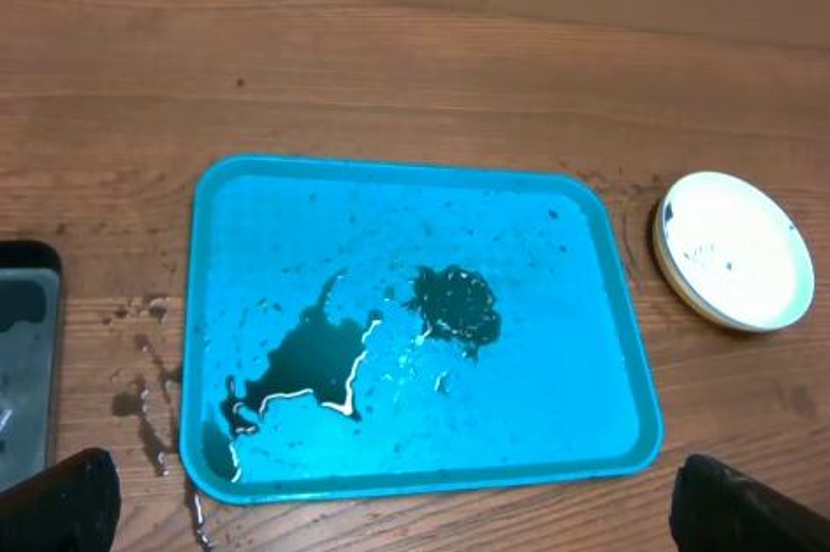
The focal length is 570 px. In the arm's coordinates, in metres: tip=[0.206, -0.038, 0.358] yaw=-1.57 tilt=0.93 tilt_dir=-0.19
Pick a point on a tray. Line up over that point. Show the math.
Tray: pixel (415, 361)
Going straight down, the gripper lands at: (267, 531)
Error right in the picture ≈ 0.112 m
Error up in the picture ≈ 0.138 m
Picture right, in the arm's axes = (cos(yaw), sin(yaw)) = (cos(-1.57), sin(-1.57)) = (0.001, -1.000)
Picture up, in the arm's axes = (-sin(yaw), cos(yaw)) = (1.000, 0.001)
Move = error right × picture right + error up × picture up = 0.112 × (0.001, -1.000) + 0.138 × (1.000, 0.001) = (0.138, -0.112) m
Target = tip + move = (0.206, -0.038) + (0.138, -0.112) = (0.344, -0.150) m
Length of the move = √(0.138² + (-0.112)²) = 0.178 m
Lined up before the move (within 0.02 m)? 0.178 ≥ 0.02, so no
